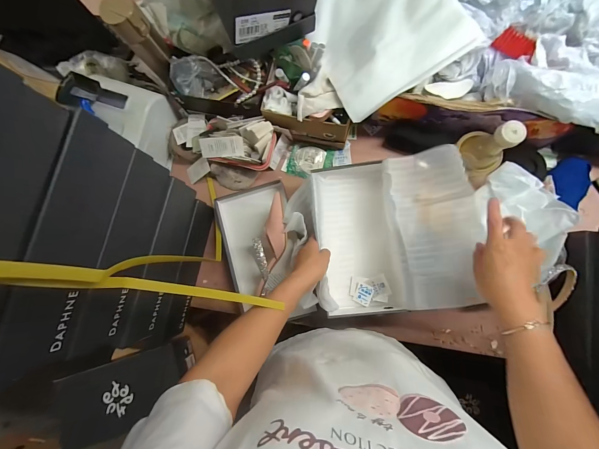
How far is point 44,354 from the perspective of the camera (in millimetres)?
323

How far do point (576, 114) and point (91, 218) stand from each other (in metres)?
0.721

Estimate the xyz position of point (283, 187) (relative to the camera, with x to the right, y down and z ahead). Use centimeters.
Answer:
(-3.6, -8.4, 62.6)

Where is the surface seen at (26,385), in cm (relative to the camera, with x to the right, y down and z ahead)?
(-118.1, 69.7, 119.0)

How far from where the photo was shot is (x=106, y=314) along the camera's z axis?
1.343 ft

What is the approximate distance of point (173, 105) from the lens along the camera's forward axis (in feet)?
2.236

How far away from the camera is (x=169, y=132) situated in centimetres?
65.4

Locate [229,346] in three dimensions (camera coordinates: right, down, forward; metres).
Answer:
(-0.091, 0.160, 0.360)

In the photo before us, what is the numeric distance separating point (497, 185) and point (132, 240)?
2.223 ft

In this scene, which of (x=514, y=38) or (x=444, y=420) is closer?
(x=444, y=420)

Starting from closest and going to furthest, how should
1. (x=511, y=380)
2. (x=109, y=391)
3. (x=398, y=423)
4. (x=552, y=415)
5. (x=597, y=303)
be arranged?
(x=398, y=423) → (x=552, y=415) → (x=511, y=380) → (x=597, y=303) → (x=109, y=391)

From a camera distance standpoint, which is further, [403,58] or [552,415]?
[403,58]

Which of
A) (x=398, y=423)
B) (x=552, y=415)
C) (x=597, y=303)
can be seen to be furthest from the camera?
(x=597, y=303)

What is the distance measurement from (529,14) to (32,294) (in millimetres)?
838

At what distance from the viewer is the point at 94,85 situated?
1.828 feet

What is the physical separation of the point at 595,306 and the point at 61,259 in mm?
807

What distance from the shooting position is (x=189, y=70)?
23.30 inches

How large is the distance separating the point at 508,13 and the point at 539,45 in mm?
86

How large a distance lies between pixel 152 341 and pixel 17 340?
0.825 ft

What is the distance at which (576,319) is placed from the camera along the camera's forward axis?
1.623 ft

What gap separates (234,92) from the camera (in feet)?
1.952

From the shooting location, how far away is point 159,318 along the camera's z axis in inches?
21.02

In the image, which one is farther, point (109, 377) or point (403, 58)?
point (109, 377)
